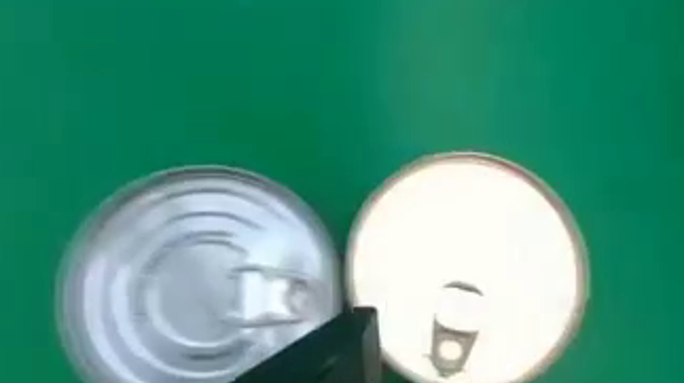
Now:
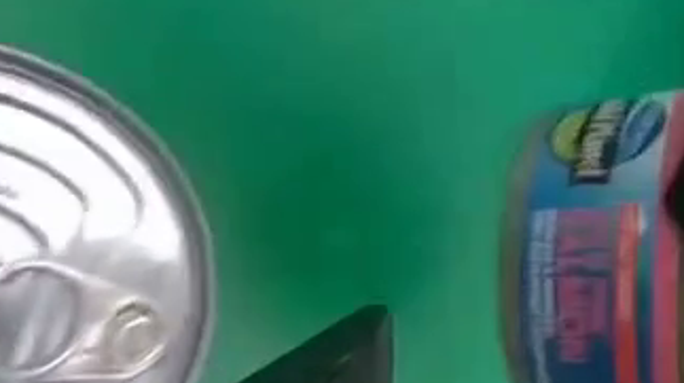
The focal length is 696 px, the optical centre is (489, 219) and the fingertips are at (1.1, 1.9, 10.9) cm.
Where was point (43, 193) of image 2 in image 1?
[242, 231]
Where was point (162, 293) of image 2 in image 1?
[309, 269]
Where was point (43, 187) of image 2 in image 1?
[241, 228]
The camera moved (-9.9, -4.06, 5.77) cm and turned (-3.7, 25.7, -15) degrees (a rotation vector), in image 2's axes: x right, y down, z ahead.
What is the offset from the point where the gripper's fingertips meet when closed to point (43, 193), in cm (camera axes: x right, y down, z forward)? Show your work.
Same point in image 1: (242, 231)
Lens distortion: small
Without the rotation = (242, 231) rotated by (3.7, -25.7, 15) degrees = (-196, 45)
Parallax in x = -196 - 43 = -239 px
Pixels from centre = -196 - 489 = -685 px
Depth = (focal length × move right - pixels from centre × move ahead) / parallax = (696 × (-9.9) - (-685) × 5.77) / (-239) = (-6890.4 - (-3952.45)) / (-239) = -2937.95 / (-239) = 12.3 cm
Right of the camera = (x - centre x) × depth / focal length = (43 - 489) × 12.3 / 696 = -7.9 cm
Down from the camera = (y - centre y) × depth / focal length = (193 - 219) × 12.3 / 696 = -0.5 cm
Offset = (right, down, depth) - fingertips = (-7.9, -0.5, 12.3) - (1.1, 1.9, 10.9) = (-9.0, -2.4, 1.4) cm
Would the fingertips close on that exact spot? no
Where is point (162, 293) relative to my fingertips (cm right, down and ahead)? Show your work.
Same point in image 1: (309, 269)
Lens distortion: small
Without the rotation = (309, 269) rotated by (3.7, -25.7, 15) degrees = (-98, 121)
Parallax in x = -98 - 162 = -260 px
Pixels from centre = -98 - 489 = -587 px
Depth = (focal length × move right - pixels from centre × move ahead) / parallax = (696 × (-9.9) - (-587) × 5.77) / (-260) = (-6890.4 - (-3386.99)) / (-260) = -3503.41 / (-260) = 13.5 cm
Right of the camera = (x - centre x) × depth / focal length = (162 - 489) × 13.5 / 696 = -6.3 cm
Down from the camera = (y - centre y) × depth / focal length = (293 - 219) × 13.5 / 696 = 1.4 cm
Offset = (right, down, depth) - fingertips = (-6.3, 1.4, 13.5) - (1.1, 1.9, 10.9) = (-7.4, -0.5, 2.6) cm
Would the fingertips close on that exact spot? no
